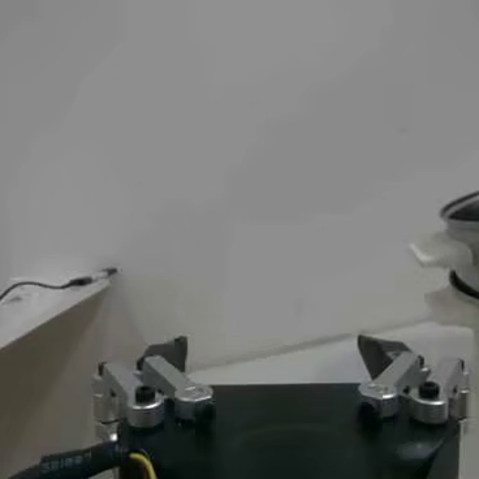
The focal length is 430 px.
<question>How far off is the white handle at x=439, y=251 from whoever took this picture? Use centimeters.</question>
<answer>40.8 centimeters.</answer>
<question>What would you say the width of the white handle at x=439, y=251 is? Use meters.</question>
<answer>0.056 meters.</answer>
